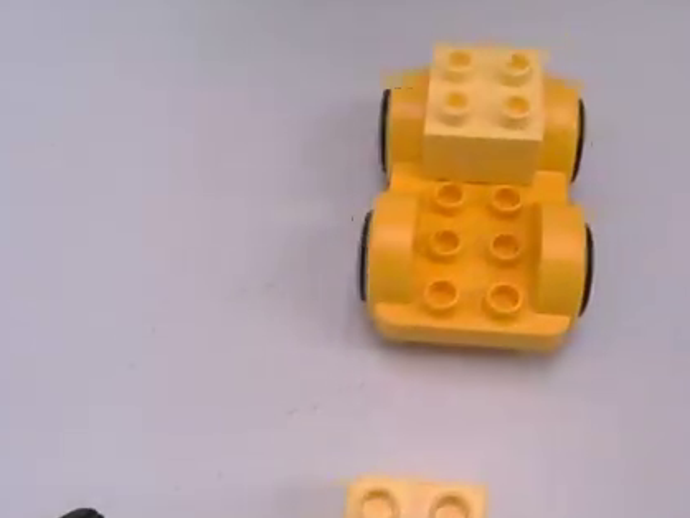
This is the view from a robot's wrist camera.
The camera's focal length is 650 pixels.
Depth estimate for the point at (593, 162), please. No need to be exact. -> 21 centimeters.
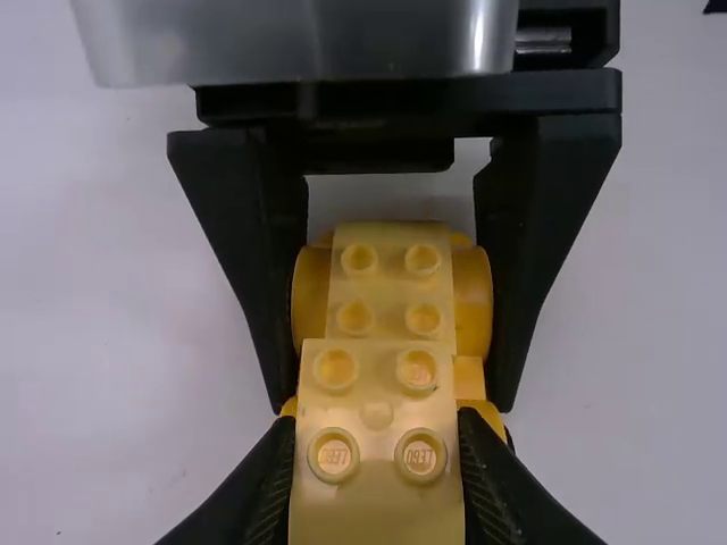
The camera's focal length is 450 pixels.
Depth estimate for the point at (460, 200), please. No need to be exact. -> 18 centimeters.
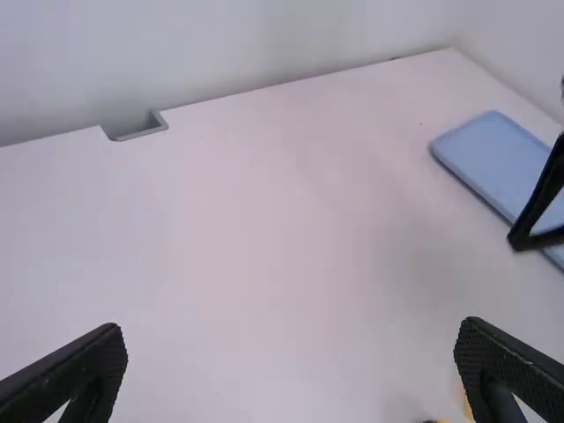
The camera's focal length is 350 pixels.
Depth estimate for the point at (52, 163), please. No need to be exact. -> 33 centimeters.
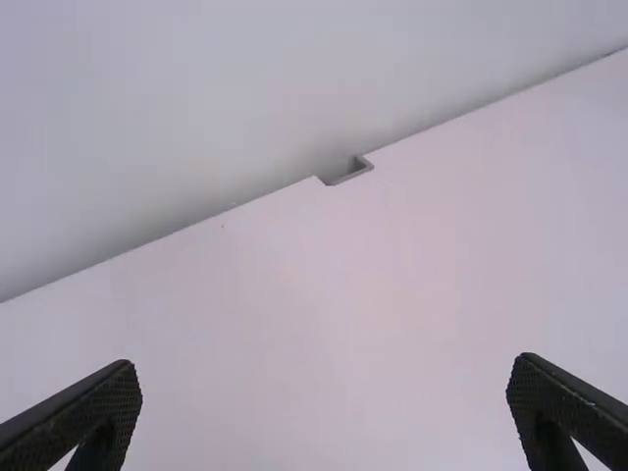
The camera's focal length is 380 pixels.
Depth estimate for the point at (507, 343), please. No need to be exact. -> 29 centimeters.
